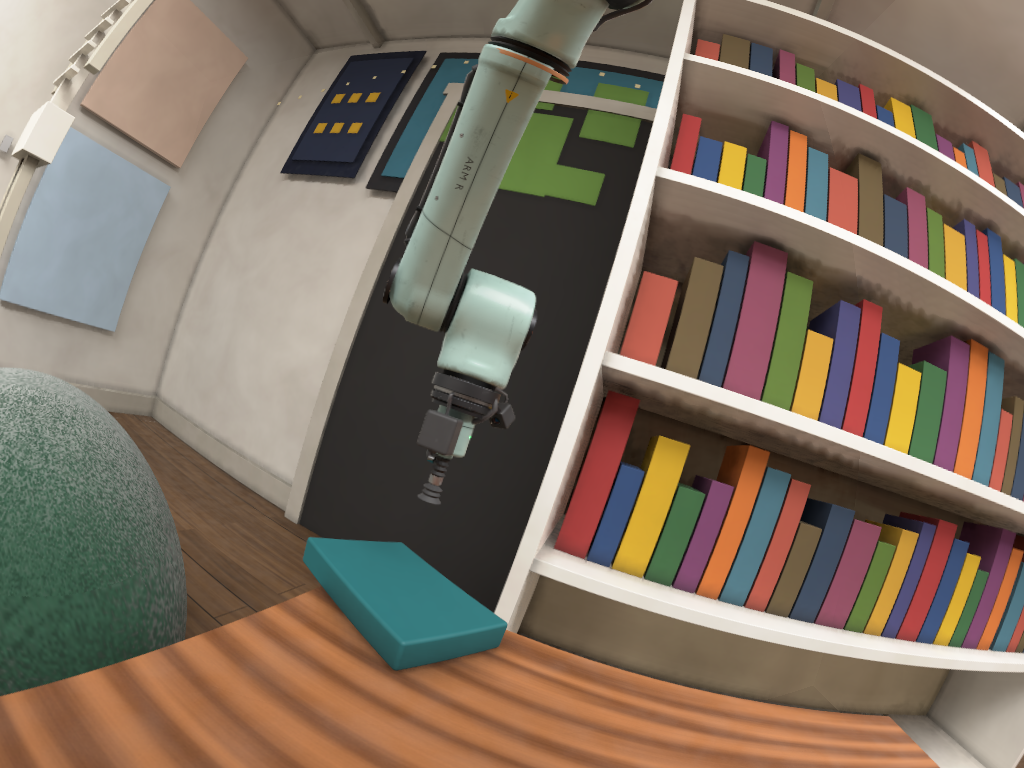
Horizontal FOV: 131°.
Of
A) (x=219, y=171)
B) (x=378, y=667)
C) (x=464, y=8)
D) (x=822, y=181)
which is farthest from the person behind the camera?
(x=219, y=171)

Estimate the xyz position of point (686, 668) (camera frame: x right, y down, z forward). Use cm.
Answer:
(60.6, 98.8, 124.9)

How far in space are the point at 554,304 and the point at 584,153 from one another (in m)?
0.693

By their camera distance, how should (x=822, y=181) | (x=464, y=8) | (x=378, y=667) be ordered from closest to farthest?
(x=378, y=667) → (x=822, y=181) → (x=464, y=8)

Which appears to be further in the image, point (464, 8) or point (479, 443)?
point (464, 8)

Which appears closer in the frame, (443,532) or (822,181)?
(822,181)

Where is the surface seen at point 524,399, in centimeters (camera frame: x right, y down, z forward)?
(4.5, 5.6, 160.0)

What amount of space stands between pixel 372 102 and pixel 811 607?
9.129ft

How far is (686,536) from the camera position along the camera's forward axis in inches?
35.46

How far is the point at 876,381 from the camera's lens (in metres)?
0.839

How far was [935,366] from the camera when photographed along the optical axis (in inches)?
31.39

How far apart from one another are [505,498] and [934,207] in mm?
1840

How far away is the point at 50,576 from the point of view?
10.29 inches

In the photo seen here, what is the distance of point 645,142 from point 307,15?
2.328 metres

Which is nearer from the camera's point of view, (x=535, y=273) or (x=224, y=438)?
(x=535, y=273)

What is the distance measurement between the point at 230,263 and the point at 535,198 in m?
1.758

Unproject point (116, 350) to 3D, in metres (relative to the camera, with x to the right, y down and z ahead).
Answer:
(-2.222, -0.188, 1.808)

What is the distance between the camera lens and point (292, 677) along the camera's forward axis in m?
0.254

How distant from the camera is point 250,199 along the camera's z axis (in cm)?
217.9

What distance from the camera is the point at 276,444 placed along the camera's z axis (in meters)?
1.892

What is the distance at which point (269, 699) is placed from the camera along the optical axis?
0.219 m

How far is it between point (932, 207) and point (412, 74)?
2.474 meters

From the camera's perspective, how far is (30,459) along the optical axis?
0.315 meters
